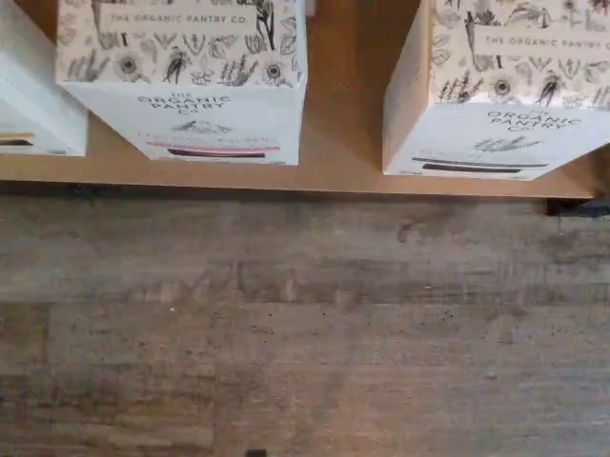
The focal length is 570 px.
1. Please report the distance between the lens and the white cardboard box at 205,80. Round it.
28 cm.
